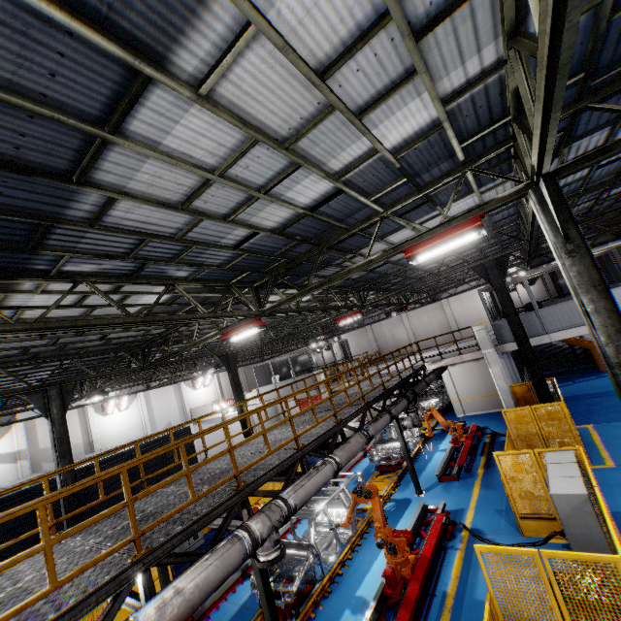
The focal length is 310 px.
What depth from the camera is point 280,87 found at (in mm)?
3477

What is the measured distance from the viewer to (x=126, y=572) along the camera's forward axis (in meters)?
4.42

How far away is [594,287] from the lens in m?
5.26

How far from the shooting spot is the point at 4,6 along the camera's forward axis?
219 cm

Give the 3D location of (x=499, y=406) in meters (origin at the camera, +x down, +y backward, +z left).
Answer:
(5.82, -18.92, -11.50)

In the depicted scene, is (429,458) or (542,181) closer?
(542,181)

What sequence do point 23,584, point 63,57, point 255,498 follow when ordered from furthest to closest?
point 255,498 > point 23,584 > point 63,57

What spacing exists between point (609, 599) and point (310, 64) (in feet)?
28.9

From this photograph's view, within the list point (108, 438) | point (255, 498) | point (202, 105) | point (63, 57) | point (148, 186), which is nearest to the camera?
point (63, 57)

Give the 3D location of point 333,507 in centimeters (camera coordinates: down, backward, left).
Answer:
(705, -1109, -81)

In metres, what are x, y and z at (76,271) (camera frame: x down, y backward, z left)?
(-0.77, -6.05, 4.57)

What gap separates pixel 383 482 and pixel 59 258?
14176 mm

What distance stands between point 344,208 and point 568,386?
2119 centimetres

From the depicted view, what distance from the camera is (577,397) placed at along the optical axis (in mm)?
17281

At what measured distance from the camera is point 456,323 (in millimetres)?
27672

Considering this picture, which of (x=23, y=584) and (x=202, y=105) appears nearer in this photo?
(x=202, y=105)

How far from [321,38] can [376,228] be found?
4.81m

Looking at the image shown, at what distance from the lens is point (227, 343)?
22.2 meters

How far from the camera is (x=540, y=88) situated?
3.20 meters

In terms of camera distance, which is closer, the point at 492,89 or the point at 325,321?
the point at 492,89

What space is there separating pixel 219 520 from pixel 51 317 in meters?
6.50

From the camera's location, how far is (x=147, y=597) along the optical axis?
4488 mm

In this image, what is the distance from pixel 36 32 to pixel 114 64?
519 millimetres
